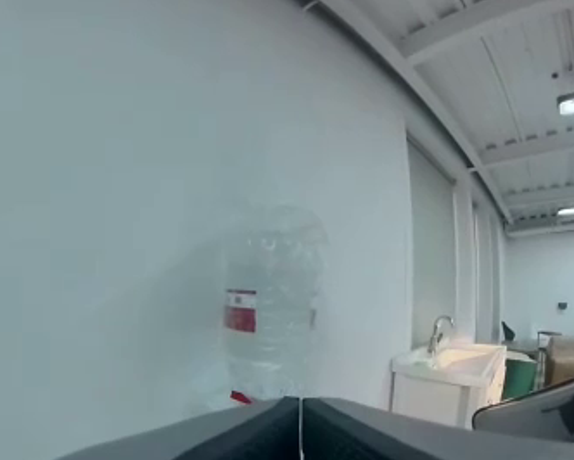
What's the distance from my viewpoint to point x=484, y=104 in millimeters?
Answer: 2144
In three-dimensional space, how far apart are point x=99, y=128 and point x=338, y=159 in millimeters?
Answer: 964
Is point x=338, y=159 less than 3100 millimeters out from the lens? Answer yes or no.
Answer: Yes
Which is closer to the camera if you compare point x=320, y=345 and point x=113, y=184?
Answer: point x=113, y=184
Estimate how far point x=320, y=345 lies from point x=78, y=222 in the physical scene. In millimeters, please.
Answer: 921
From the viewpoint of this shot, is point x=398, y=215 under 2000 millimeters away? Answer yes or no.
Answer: Yes
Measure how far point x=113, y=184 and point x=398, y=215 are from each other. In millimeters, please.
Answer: 1449
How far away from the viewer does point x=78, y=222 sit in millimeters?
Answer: 579
